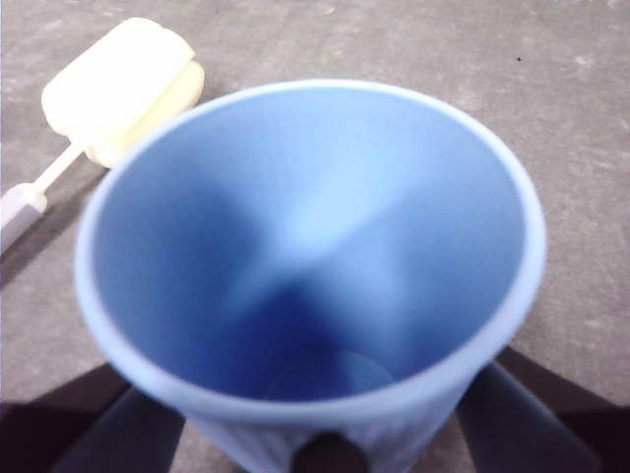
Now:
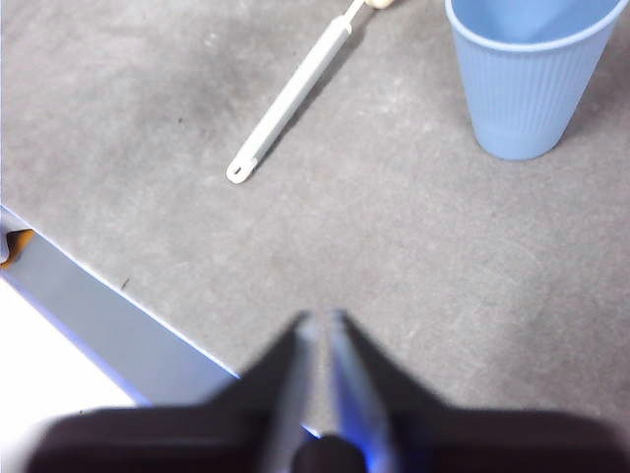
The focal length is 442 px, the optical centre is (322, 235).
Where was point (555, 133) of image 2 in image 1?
out of view
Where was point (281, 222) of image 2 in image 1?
out of view
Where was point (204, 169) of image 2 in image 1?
out of view
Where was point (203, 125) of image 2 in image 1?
out of view
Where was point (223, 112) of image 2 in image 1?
out of view
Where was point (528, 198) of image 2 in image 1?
out of view
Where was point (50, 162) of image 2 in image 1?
out of view
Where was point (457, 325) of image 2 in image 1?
out of view
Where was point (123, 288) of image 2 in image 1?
out of view
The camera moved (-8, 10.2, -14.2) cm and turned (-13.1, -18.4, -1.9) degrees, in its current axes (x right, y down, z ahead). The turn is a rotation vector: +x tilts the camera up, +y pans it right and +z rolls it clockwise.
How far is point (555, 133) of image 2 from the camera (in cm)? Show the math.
In image 1: out of view, so can't triangulate
Depth by eye: about 26.8 cm
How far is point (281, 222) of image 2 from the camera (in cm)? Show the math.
In image 1: out of view, so can't triangulate
Depth by eye: about 33.3 cm
